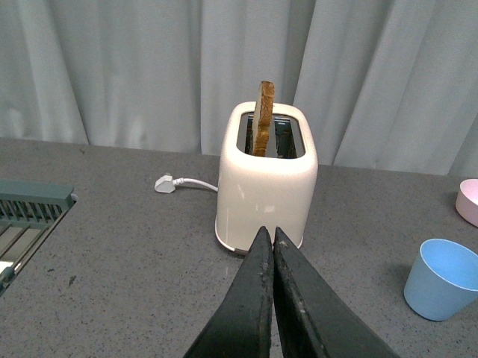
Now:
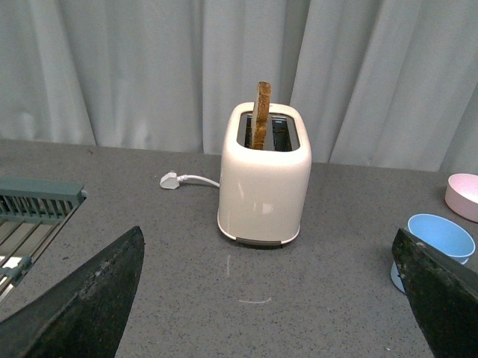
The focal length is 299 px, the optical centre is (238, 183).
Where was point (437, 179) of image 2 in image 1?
[446, 184]
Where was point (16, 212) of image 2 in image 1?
[2, 215]
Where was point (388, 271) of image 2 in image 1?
[399, 287]
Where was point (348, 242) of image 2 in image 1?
[354, 253]
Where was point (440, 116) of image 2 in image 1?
[452, 118]
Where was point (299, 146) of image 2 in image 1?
[304, 152]
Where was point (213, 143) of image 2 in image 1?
[212, 143]
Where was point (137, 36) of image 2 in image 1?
[131, 29]
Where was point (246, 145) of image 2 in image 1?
[246, 148]
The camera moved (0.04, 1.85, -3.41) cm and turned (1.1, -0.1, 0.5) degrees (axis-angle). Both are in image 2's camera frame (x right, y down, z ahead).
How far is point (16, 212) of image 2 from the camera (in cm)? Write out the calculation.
In image 1: (2, 215)
Lens distortion: small
With the camera's turn undone = (2, 215) rotated by (-1.1, 0.1, -0.5) degrees = (3, 223)
Parallax in x = 3 − 16 = -13 px
Pixels from centre = 3 − 238 = -235 px
Depth = (focal length × move right − pixels from centre × move ahead) / parallax = (299 × 0.04 − (-235) × (-3.41)) / (-13) = (11.96 − 801.35) / (-13) = -789.39 / (-13) = 60.7 cm
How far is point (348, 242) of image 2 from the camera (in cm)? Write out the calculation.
In image 1: (354, 253)
Lens distortion: small
With the camera's turn undone = (354, 253) rotated by (-1.1, 0.1, -0.5) degrees = (356, 258)
Parallax in y = 258 − 242 = 16 px
Pixels from centre = 258 − 183 = 75 px
Depth = (focal length × move down − pixels from centre × move ahead) / parallax = (299 × 1.85 − 75 × (-3.41)) / 16 = (553.15 − (-255.75)) / 16 = 808.9 / 16 = 50.6 cm
